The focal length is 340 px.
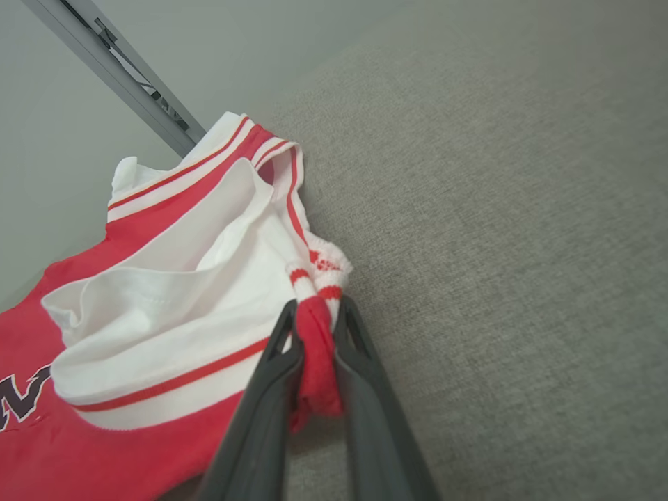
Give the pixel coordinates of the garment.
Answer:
(162, 327)

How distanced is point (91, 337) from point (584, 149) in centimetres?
21.4

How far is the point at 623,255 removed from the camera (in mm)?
108

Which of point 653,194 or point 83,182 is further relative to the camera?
point 83,182

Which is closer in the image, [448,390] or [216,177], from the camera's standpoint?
[448,390]

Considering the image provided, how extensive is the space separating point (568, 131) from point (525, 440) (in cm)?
12.0

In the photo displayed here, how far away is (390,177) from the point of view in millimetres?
172

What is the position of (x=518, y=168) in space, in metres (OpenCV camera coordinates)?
(0.074, -0.033, 0.144)

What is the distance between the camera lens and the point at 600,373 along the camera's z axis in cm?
9.2

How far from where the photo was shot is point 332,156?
0.206 m

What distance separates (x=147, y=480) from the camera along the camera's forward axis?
0.121 meters

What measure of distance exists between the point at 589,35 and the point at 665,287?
0.457 ft

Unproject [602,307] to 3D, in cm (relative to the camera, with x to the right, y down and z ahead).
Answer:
(7.8, 1.7, 10.1)

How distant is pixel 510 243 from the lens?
0.125 meters

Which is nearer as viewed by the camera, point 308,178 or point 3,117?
point 308,178

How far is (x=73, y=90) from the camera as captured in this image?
53.8 cm

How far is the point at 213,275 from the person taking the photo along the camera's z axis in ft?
0.495

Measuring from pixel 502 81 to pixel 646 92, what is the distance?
0.060 m
